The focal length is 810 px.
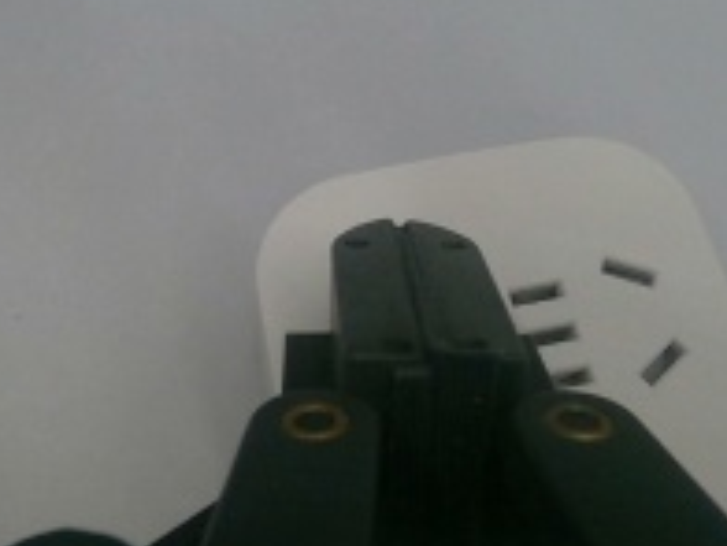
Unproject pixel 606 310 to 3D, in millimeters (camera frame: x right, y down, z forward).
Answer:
(35, 5, 119)

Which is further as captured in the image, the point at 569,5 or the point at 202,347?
the point at 569,5

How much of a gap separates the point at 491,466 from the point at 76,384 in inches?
3.60

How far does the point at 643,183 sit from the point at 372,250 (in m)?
0.059

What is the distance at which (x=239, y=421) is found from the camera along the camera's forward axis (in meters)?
0.141

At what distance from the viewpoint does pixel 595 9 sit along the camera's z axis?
0.604 feet

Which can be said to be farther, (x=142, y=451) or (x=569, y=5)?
(x=569, y=5)

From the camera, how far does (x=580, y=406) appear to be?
0.073 m

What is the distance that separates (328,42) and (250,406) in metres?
0.082

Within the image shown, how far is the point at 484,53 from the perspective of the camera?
17.7 centimetres

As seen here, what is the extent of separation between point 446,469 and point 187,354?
8.1 cm

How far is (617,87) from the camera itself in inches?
6.92

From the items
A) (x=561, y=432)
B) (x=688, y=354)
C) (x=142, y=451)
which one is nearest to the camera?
(x=561, y=432)

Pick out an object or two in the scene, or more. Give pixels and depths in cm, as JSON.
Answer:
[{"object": "strip", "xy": [676, 284], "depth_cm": 12.2}]

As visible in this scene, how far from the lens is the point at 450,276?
0.084 meters

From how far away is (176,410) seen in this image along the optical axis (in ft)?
0.462

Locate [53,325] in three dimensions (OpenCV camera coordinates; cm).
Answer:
(-5.7, 1.0, 14.5)

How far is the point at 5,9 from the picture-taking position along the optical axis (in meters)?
0.171
